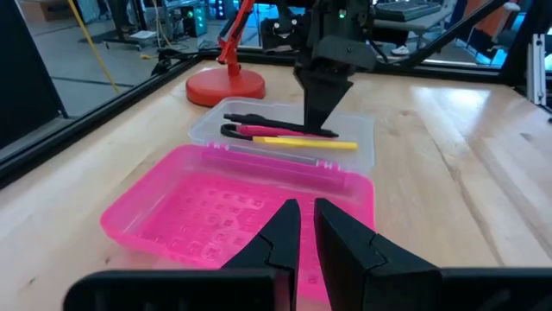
From the TCP, which is closer: the pink tray at <198, 206> or the yellow pen at <305, 142>? Return JSON.
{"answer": "pink tray"}

